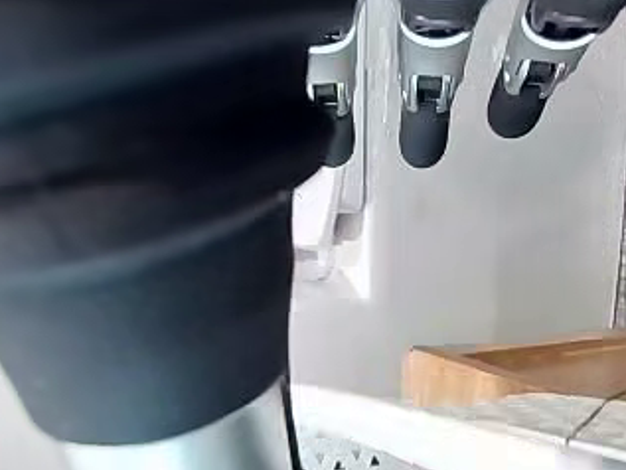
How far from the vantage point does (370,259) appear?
52.0 cm

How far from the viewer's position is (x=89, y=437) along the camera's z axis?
0.214ft

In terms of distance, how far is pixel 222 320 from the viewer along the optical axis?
0.208ft

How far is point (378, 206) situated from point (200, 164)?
0.474 meters

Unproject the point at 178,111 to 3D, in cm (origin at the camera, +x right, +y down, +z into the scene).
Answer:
(-1.1, -1.0, 5.3)

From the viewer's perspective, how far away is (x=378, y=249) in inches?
20.58

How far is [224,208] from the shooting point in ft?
0.189

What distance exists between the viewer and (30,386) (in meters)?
0.064

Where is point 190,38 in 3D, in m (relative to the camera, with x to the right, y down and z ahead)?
(-0.010, -0.016, 0.052)

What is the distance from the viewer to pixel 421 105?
6.43 inches

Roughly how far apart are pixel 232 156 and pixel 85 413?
0.033 metres

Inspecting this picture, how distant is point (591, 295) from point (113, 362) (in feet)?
2.285

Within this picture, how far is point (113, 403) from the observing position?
63mm

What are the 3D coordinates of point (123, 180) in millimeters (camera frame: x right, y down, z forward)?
(-16, -5, 53)

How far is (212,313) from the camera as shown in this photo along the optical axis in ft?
0.205

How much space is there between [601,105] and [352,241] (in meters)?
0.358

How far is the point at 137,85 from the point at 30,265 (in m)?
0.020

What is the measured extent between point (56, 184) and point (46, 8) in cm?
1.4
